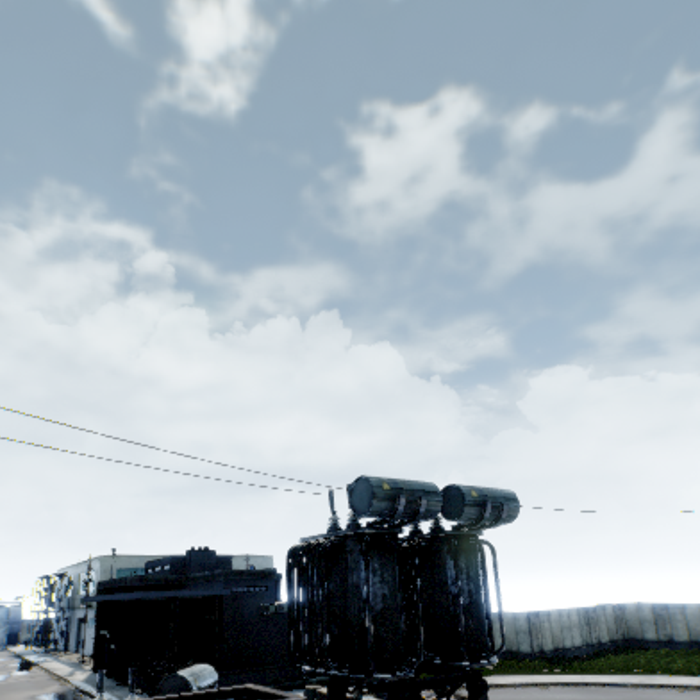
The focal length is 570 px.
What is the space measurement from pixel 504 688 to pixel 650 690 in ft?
24.3

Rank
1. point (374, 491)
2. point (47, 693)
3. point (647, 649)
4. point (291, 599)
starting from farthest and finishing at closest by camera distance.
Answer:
point (647, 649) → point (47, 693) → point (291, 599) → point (374, 491)

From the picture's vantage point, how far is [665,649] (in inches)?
1581

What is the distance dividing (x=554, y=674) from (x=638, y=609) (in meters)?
16.4

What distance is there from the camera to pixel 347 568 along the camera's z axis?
35.9 feet

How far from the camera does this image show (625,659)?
35.8m

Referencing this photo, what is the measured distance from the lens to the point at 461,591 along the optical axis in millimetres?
11754

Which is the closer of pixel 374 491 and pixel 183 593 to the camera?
pixel 374 491

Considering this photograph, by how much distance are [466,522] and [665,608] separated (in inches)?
1663

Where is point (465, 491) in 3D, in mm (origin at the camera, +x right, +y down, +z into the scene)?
(2428, 3194, 11747)

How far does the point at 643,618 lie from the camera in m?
44.1

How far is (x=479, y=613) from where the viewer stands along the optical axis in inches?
460

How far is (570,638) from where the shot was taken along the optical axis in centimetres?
4104

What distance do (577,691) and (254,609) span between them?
19.7 m

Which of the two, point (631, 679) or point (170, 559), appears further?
point (170, 559)

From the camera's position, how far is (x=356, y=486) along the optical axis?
10.8m

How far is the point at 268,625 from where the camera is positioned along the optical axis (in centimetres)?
3503

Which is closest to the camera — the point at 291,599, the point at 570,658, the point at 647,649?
the point at 291,599

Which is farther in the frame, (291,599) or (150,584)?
(150,584)

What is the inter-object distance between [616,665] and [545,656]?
612 centimetres

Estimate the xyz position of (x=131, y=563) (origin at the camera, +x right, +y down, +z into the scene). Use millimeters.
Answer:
(-22867, 23087, 56213)

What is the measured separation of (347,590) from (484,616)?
3381 mm

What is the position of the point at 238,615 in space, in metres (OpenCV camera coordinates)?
(-7.19, 17.52, 34.19)
